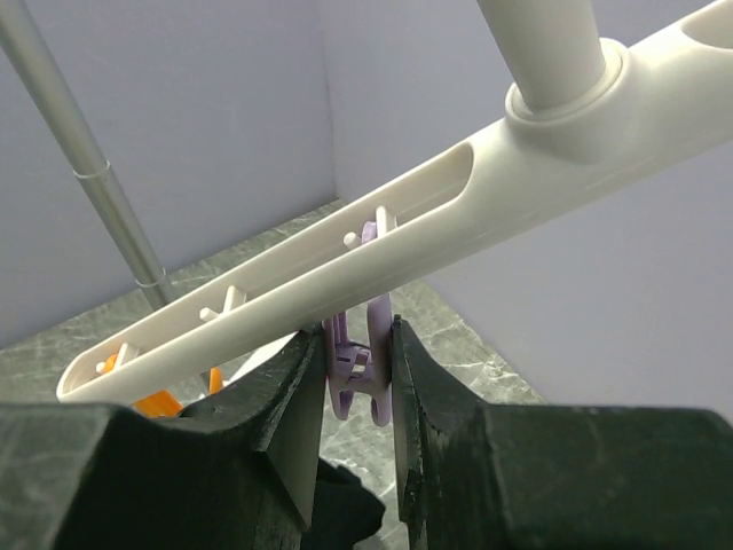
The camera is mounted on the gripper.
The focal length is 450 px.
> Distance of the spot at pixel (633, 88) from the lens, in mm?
Estimated at 78 millimetres.
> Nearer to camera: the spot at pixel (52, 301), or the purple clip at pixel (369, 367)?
The purple clip at pixel (369, 367), it seems.
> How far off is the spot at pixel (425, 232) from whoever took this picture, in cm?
About 9.9 centimetres.
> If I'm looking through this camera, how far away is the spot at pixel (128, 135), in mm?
I'd estimate 592 millimetres.
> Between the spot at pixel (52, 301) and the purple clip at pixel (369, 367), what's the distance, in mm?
Around 710 millimetres, point to point.
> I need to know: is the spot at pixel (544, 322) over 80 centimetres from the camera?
No
